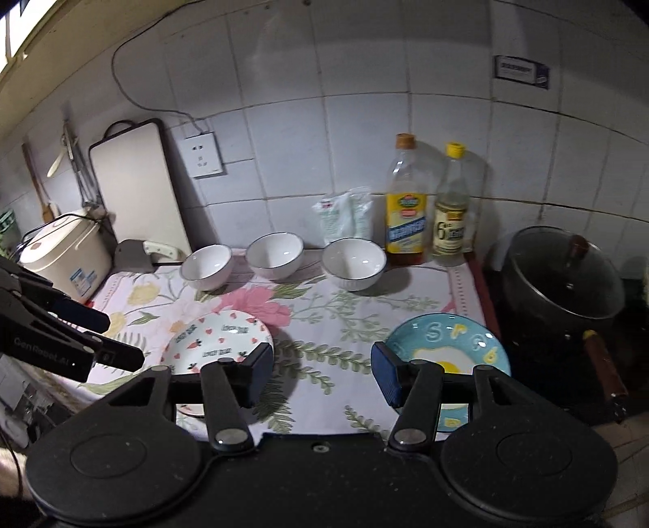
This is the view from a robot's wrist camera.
Seen from the camera, the spot at pixel (254,196) lies further off than the spot at pixel (308,451) by about 572 mm.
When the spot at pixel (148,159) and the spot at pixel (153,385) are compared by distance to the camera, the closer is the spot at pixel (153,385).
The estimated distance from the spot at pixel (256,297) to the spot at pixel (148,159) is 400 mm.
The spot at pixel (256,297) lies at roughly 588 mm from the camera.
The distance between the camera and the spot at pixel (78,350) comes out to 123 mm.
From where the picture was taken, the spot at pixel (329,222) is about 591 mm away.
